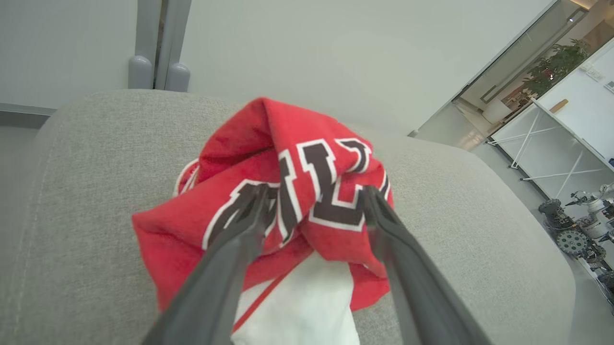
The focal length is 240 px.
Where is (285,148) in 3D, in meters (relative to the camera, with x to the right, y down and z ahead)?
(-0.009, -0.009, 0.097)

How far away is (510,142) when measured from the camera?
3.106 m

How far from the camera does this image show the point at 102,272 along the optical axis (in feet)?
0.457

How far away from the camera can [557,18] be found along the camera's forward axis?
2925 millimetres

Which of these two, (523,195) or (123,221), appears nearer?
(123,221)

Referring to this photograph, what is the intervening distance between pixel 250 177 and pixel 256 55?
0.498 meters

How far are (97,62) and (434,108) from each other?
3.473 feet

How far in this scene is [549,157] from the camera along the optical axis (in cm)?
275.7

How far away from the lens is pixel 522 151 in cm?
299.3

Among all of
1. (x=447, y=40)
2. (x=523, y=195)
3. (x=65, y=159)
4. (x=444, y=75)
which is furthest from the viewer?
(x=523, y=195)

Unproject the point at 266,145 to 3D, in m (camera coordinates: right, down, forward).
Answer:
(-0.020, -0.013, 0.120)

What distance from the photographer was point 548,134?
276.9 cm

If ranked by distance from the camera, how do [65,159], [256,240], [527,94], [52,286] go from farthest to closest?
[527,94] > [65,159] > [52,286] > [256,240]

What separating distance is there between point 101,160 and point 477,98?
4969mm

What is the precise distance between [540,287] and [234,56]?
728mm

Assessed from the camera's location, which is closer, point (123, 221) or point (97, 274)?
point (97, 274)

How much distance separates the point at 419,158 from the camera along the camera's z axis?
1.509 feet

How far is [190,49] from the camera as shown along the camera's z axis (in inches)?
18.49

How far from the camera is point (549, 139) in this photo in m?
2.760

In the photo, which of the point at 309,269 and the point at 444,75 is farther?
the point at 444,75

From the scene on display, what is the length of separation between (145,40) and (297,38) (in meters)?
0.301

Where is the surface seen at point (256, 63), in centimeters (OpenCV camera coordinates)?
(-11.6, -25.1, 54.3)

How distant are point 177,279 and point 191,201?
3.6 cm
